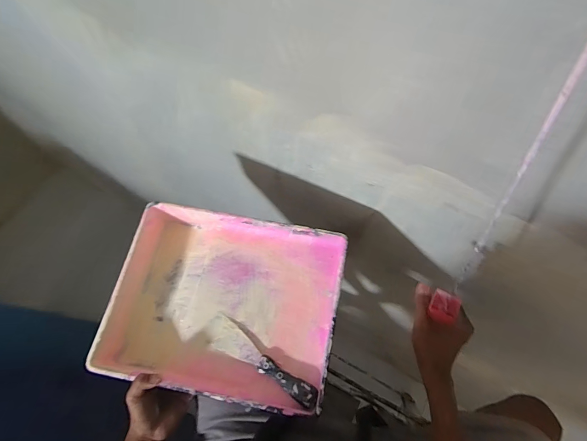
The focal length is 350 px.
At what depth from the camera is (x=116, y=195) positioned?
1.747 m

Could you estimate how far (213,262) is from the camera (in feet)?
2.007

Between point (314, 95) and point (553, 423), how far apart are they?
69.8cm

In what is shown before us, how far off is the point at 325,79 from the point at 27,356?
64.96 inches

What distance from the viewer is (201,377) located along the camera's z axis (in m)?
0.543

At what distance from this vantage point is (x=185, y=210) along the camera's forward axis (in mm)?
619

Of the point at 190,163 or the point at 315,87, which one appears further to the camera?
the point at 190,163

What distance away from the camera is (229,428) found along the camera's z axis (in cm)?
50.4

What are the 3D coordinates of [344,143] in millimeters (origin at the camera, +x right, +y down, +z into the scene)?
(78, -117, 528)

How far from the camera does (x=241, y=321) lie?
0.566 meters

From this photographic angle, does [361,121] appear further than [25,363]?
No

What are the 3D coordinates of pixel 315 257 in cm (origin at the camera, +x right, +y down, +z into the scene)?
(3.8, 6.4, 59.5)

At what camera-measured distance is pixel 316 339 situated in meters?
0.541

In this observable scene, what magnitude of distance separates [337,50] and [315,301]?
37.0cm

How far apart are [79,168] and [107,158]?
159 mm

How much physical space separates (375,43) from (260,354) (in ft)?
1.497

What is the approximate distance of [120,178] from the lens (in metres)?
1.736

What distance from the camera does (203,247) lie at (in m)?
0.632

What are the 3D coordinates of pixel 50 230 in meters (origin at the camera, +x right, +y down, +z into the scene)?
(-1.176, 0.050, 1.676)

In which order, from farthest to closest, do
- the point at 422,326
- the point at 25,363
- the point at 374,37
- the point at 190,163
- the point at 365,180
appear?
the point at 25,363, the point at 190,163, the point at 365,180, the point at 422,326, the point at 374,37

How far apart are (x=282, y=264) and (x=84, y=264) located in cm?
161.1

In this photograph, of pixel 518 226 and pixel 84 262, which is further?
pixel 84 262

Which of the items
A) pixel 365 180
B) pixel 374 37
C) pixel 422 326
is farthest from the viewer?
pixel 365 180
